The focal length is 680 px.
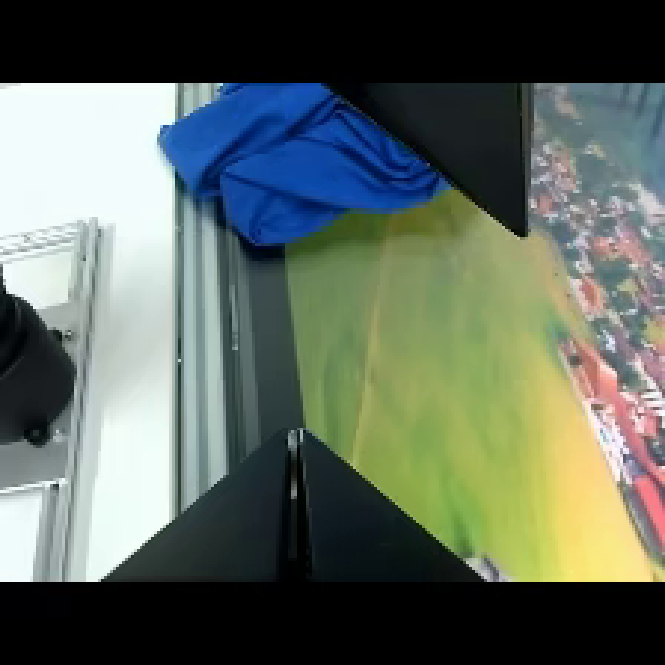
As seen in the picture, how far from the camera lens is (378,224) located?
2.178ft

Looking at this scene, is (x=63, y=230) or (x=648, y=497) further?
(x=63, y=230)

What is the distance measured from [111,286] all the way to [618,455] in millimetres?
485

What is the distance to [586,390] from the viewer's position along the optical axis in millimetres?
509

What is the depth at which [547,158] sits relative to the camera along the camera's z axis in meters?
0.664

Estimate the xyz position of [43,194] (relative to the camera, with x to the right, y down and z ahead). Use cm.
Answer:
(-29.0, -20.7, 80.7)

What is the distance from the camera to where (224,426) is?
1.842 ft

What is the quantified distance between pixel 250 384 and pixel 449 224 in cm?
24.5

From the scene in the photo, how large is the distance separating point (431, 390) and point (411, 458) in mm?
63

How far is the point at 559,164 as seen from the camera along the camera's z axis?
653 mm

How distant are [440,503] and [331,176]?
0.339 meters

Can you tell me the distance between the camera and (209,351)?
0.612m

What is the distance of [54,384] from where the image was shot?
0.558 m

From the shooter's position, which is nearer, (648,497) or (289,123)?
(648,497)

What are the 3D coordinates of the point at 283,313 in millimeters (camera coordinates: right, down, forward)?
(-4, -52, 623)

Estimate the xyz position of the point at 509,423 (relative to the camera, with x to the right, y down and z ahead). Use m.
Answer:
(0.164, 0.040, 0.506)

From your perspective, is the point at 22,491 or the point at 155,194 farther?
the point at 155,194

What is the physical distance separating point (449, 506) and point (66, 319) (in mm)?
396

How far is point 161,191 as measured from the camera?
76.5 centimetres

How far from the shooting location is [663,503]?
447mm

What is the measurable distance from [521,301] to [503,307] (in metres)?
0.016
